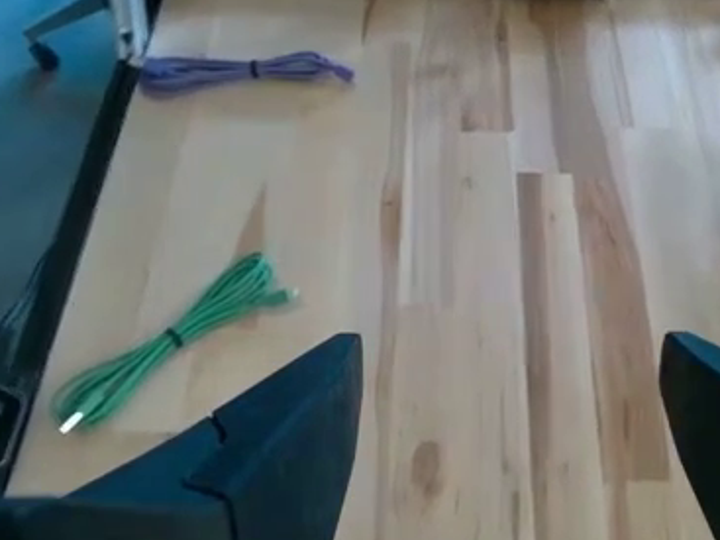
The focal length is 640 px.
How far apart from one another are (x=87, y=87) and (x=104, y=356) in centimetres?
144.4

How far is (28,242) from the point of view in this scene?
1.501 meters

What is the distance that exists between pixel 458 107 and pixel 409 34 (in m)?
0.095

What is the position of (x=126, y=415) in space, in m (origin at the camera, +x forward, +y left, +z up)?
(0.429, 0.143, -0.091)

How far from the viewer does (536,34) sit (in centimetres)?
54.9

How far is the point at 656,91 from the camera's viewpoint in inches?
19.94

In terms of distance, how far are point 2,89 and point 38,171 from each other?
302 millimetres

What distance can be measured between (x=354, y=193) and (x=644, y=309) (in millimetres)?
229

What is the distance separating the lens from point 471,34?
55.5cm

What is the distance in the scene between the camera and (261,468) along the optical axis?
6.8cm

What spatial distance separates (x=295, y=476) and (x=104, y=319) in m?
0.418

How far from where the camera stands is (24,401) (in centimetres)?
42.8

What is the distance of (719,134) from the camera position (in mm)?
481

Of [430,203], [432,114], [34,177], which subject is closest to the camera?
[430,203]

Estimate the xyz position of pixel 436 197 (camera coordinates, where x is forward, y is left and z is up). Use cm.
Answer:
(48.0, -6.0, 5.5)

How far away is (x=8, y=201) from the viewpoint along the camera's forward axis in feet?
5.108

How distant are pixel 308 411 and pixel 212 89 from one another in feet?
1.685

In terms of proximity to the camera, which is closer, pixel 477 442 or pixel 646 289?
pixel 477 442

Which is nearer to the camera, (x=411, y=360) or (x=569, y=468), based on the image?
(x=569, y=468)

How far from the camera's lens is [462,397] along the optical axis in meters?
0.408

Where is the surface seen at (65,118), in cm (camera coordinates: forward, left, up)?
(165.7, 70.3, 37.0)

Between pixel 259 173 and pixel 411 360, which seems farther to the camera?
pixel 259 173

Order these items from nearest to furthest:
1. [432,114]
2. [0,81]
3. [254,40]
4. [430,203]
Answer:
[430,203] < [432,114] < [254,40] < [0,81]
